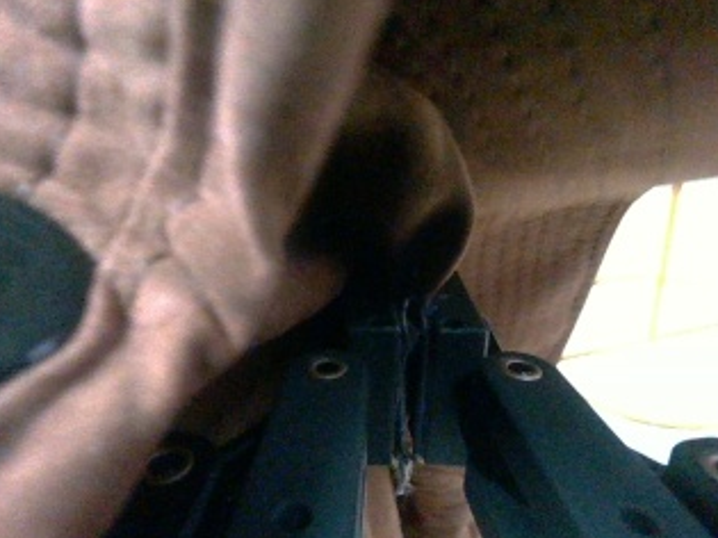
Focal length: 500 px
Query: Estimate the camera's range to point (573, 124).
Result: roughly 10.0 cm
Query: Estimate the camera's range to point (333, 420).
Result: roughly 6.5 cm
Query: Estimate the camera's range to point (459, 39).
Result: roughly 9.1 cm
Query: Estimate the camera's range to point (238, 281).
Result: roughly 8.2 cm
Query: Estimate the camera's range to point (381, 338).
Result: roughly 8.3 cm
